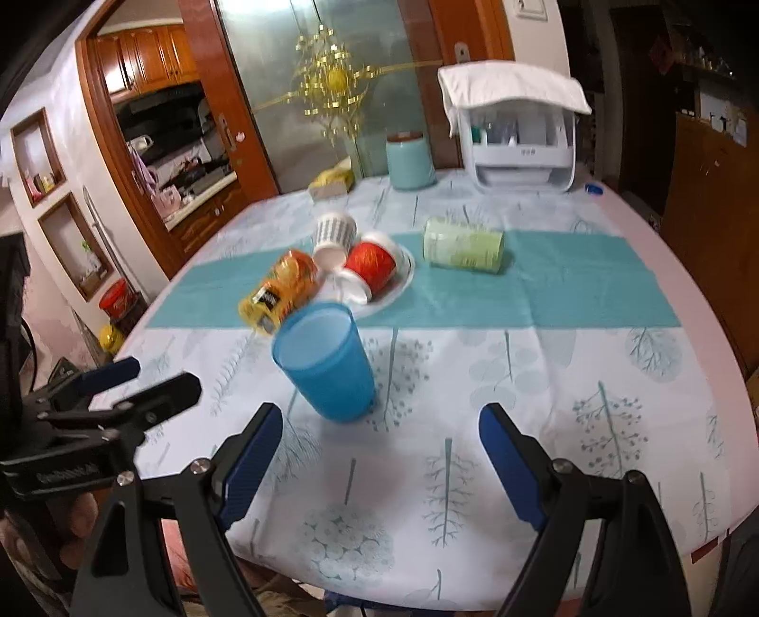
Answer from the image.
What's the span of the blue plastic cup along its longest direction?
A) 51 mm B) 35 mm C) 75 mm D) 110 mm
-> D)
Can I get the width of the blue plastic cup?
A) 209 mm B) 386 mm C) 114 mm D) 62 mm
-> D)
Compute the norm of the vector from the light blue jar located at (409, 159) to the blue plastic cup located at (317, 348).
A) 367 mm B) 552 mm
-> B)
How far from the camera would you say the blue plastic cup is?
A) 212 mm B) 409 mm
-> A)
